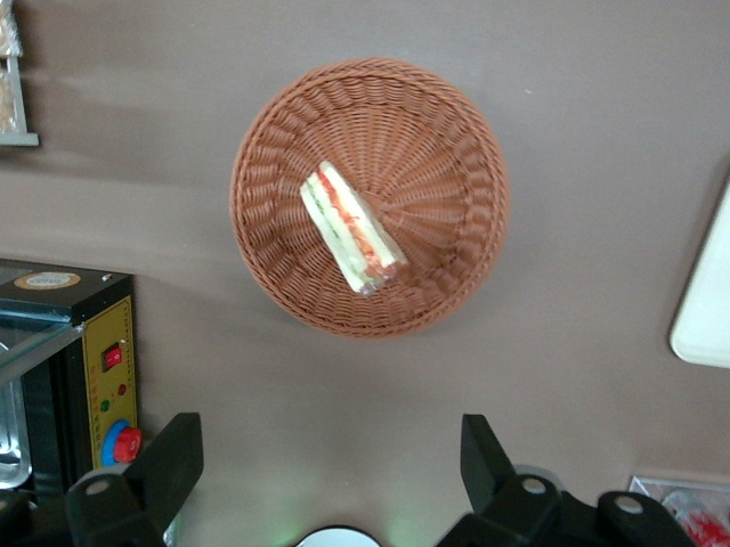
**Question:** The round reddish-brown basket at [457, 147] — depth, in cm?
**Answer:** 47.9

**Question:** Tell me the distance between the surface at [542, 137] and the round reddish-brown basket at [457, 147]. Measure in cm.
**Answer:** 9.6

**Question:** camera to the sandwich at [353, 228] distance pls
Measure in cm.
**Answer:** 43.3

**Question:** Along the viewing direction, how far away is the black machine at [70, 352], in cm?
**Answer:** 44.1

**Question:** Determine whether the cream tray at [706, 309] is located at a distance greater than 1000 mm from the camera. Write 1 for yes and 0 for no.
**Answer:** 0

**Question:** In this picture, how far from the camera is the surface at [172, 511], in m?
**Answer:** 0.127

